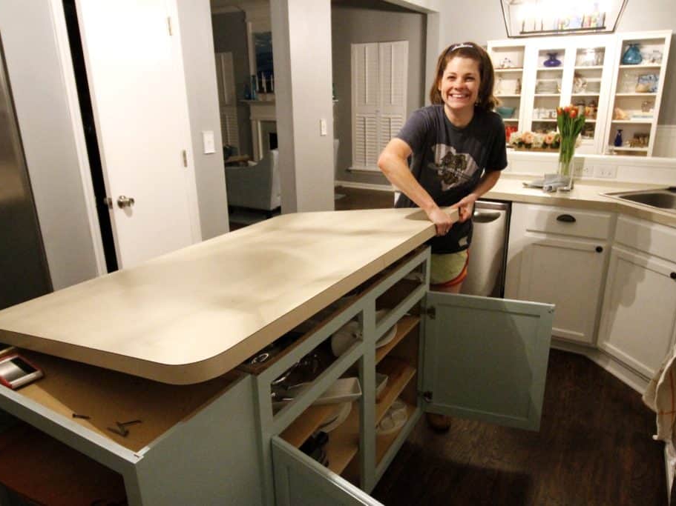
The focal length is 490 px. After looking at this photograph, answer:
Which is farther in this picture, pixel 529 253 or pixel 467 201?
pixel 529 253

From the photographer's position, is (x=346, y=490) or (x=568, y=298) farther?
(x=568, y=298)

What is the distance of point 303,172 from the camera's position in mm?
3349

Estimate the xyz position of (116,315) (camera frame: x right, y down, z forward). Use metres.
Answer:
(-0.43, 0.12, 0.96)

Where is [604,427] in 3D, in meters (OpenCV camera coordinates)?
(1.16, 0.76, 2.10)

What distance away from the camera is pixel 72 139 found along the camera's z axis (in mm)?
2104

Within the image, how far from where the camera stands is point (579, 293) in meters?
2.57

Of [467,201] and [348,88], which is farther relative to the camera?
[348,88]

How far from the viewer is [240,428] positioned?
92 centimetres

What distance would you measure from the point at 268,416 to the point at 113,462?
0.30 meters

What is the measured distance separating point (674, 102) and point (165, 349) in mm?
6534

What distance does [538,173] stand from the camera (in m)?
3.17

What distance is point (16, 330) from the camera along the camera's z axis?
943 mm

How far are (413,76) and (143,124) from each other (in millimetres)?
5106

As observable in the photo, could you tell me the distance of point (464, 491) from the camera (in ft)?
5.77

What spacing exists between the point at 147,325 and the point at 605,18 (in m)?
5.57

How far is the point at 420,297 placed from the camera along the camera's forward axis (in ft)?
5.63

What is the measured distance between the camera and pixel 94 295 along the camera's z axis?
1083 mm

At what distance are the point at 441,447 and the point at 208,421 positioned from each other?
1.42 metres

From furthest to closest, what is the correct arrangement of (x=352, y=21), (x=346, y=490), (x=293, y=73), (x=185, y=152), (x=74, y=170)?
(x=352, y=21)
(x=293, y=73)
(x=185, y=152)
(x=74, y=170)
(x=346, y=490)

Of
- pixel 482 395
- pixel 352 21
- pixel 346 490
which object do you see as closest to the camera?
pixel 346 490

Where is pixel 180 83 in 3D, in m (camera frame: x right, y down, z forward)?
(-0.78, -0.85, 2.46)

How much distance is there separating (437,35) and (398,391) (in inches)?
221
